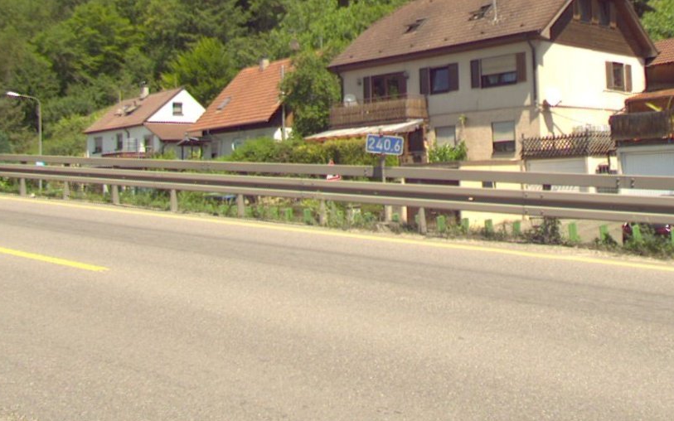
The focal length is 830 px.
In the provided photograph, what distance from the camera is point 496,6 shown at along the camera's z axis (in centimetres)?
3720

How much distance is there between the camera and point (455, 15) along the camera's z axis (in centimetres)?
3873

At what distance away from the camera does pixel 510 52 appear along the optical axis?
3381cm

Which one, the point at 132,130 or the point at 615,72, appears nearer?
the point at 615,72

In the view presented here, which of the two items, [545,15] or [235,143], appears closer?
[545,15]

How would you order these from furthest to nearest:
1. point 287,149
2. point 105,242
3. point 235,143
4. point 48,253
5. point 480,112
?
point 235,143, point 287,149, point 480,112, point 105,242, point 48,253

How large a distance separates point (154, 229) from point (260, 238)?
229cm

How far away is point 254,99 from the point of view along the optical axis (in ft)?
171

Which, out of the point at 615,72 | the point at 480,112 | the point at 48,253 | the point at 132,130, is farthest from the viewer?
the point at 132,130

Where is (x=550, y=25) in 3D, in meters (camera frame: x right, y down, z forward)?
(8.73, -7.31, 32.73)

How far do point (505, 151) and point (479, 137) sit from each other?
138 cm

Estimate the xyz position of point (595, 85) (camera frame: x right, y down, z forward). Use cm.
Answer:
(1152, -535, 3581)

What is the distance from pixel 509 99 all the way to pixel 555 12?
3962 millimetres

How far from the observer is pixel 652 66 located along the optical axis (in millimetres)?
37876

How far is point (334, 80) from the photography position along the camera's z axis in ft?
153

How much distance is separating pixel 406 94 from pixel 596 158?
10821 millimetres

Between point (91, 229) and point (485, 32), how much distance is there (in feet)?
84.0

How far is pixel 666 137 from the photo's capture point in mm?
27726

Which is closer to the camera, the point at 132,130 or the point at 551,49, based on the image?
the point at 551,49

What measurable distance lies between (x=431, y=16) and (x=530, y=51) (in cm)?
891

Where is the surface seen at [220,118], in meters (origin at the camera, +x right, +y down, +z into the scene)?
(-7.53, -5.90, 54.07)

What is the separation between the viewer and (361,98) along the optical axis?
133 feet

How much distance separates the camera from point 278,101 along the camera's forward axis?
45276mm
